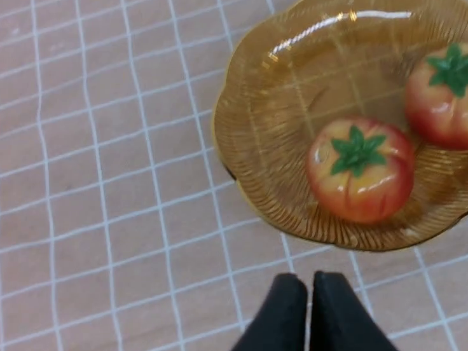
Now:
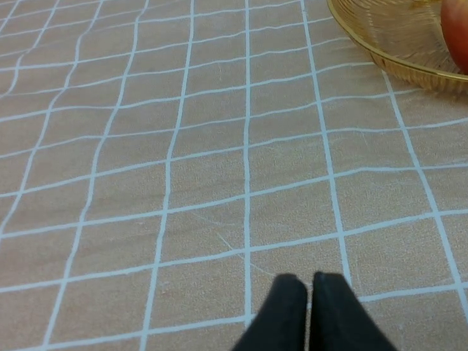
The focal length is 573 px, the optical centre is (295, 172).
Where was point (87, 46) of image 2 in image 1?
[0, 153]
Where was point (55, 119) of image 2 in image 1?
[4, 263]
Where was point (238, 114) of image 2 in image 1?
[158, 244]
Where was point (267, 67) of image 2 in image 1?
[171, 181]
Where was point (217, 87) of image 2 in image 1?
[134, 210]
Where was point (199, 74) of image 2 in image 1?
[113, 191]
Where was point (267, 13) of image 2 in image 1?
[159, 100]
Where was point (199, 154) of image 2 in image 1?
[136, 296]
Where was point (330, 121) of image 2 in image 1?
[233, 257]
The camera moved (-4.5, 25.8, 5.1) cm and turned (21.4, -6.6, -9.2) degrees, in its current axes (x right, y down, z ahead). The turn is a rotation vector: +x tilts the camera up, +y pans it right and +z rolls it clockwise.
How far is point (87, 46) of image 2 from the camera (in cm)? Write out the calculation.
In image 1: (0, 153)
Lens distortion: small
With the camera's turn undone = (0, 153) rotated by (-21.4, 6.6, 9.2) degrees = (58, 326)
Disparity in y = 326 - 46 = 280 px
Pixels from centre = 326 - 172 = 154 px
Depth = (focal length * move down - pixels from centre * move ahead) / disparity = (573 * 25.8 - 154 * 5.1) / 280 = (14783.4 - 785.4) / 280 = 13998 / 280 = 50.0 cm
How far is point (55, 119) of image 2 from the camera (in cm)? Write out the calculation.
In image 1: (4, 263)
Lens distortion: small
With the camera's turn undone = (4, 263) rotated by (-21.4, 6.6, 9.2) degrees = (24, 446)
Disparity in y = 446 - 119 = 327 px
Pixels from centre = 446 - 172 = 274 px
Depth = (focal length * move down - pixels from centre * move ahead) / disparity = (573 * 25.8 - 274 * 5.1) / 327 = (14783.4 - 1397.4) / 327 = 13386 / 327 = 40.9 cm
